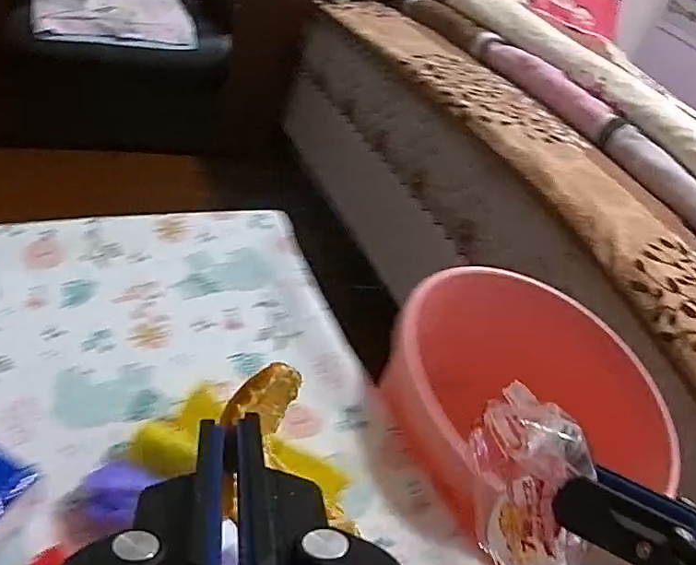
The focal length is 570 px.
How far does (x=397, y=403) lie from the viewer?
1.030ft

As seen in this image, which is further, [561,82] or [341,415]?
[561,82]

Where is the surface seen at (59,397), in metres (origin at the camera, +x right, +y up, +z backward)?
(-0.140, -0.058, -0.249)

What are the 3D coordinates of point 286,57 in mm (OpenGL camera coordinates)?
(-136, 558, -1327)

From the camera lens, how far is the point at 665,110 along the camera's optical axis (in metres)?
0.897

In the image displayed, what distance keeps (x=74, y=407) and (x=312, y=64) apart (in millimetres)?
1229

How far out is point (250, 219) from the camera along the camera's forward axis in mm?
401

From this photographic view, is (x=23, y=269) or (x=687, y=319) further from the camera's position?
(x=687, y=319)

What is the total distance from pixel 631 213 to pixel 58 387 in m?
0.743

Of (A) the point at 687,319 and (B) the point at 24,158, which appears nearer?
(A) the point at 687,319

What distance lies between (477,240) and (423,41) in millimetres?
528

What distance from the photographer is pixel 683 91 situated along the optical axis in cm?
259.8

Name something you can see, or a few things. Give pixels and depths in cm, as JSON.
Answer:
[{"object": "floral tabletop", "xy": [42, 290], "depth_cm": 29.4}, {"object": "yellow peel", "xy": [268, 396], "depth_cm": 13.0}]

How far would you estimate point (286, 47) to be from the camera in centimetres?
130.9

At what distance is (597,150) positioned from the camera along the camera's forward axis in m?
0.911

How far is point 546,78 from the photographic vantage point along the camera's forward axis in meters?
1.033

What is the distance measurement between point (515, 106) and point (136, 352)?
86.4 cm

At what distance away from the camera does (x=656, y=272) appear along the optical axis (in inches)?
24.85
